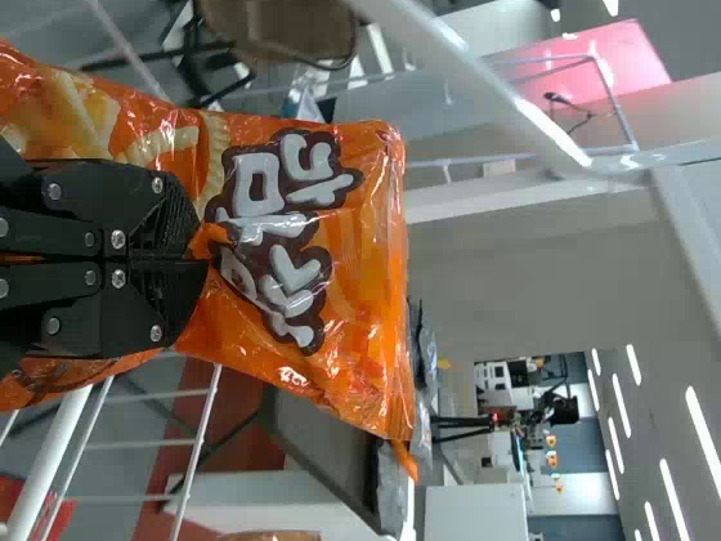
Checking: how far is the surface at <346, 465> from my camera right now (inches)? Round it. 45 inches
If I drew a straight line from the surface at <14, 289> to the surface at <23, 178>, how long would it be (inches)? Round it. 1 inch
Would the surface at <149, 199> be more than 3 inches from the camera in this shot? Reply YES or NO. YES
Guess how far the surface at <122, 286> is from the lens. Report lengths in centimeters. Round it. 13 centimeters
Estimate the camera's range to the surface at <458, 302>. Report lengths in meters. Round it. 1.87 meters
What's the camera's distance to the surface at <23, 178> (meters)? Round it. 0.11 meters
